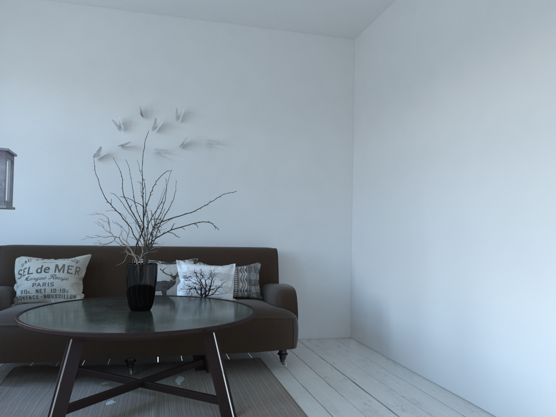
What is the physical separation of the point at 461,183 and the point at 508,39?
0.83 m

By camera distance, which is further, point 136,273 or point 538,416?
point 136,273

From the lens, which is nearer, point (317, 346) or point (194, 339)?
point (194, 339)

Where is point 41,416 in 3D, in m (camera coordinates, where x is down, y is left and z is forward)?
(1.01, 1.20, 2.44)

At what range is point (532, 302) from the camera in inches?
92.6

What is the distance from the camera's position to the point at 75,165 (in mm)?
3919

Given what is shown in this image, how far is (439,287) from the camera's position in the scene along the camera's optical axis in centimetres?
312

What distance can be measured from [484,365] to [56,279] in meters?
2.84

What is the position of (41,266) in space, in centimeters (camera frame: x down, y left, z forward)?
(35, 169, 344)

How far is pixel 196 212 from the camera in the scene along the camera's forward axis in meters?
4.16

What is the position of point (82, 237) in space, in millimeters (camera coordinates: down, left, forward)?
(164, 1588, 3917)

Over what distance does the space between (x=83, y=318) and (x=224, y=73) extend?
8.43 ft

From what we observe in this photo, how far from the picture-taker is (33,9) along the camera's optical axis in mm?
3872

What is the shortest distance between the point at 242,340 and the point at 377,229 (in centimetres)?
150

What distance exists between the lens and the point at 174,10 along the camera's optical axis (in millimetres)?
4036

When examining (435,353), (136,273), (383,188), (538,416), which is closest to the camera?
(538,416)

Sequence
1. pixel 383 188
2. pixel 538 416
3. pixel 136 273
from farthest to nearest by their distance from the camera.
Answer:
pixel 383 188 → pixel 136 273 → pixel 538 416

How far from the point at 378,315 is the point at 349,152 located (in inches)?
60.4

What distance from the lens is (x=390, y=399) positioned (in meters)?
2.81

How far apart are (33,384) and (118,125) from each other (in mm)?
2092

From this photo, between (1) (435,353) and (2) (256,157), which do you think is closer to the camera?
(1) (435,353)

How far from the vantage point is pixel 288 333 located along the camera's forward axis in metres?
3.35

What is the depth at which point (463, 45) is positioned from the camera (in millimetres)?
2937
